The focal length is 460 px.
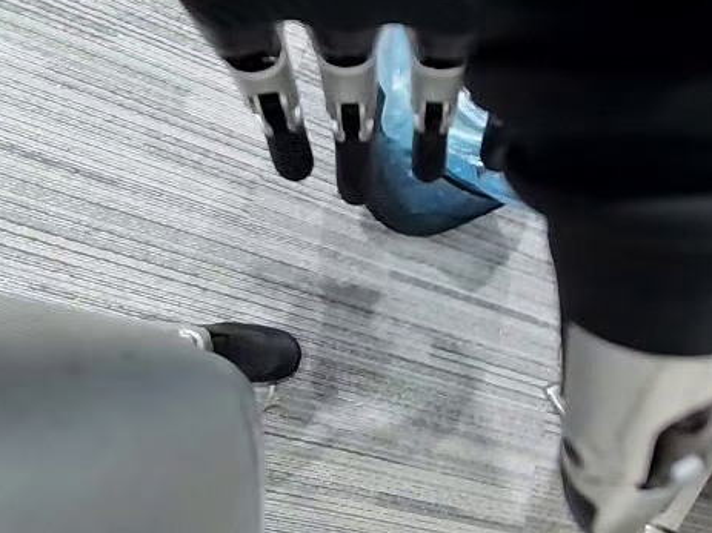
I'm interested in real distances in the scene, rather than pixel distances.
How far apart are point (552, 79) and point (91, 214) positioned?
0.60 meters

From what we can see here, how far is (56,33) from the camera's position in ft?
1.89

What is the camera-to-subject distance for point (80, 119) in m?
0.57

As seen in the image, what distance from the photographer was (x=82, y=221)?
1.821ft

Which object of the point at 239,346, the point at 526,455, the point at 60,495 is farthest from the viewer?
the point at 526,455

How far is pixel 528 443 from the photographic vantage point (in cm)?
62.2

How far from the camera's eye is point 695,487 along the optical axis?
61.9cm

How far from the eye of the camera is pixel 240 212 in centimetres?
58.7

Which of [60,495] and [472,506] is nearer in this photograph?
[60,495]

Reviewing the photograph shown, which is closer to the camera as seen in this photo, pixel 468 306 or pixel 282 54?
pixel 282 54

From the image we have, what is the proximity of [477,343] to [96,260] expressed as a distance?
475mm

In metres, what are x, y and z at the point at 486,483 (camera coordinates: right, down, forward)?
(0.176, 0.290, 0.604)

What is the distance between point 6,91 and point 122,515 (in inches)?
24.65

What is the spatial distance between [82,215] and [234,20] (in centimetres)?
55.8

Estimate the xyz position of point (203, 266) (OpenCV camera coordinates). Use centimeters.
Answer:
(-17.8, 0.0, 57.2)

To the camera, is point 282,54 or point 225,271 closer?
point 282,54

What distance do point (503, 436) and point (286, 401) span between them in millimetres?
297

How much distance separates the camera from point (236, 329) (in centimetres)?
52.5

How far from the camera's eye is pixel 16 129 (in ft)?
1.82

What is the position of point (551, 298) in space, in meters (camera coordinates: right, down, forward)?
(0.288, 0.047, 0.659)

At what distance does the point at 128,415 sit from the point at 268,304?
1.619ft

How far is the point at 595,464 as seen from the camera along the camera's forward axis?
5.7cm

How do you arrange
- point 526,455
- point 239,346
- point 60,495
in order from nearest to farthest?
1. point 60,495
2. point 239,346
3. point 526,455
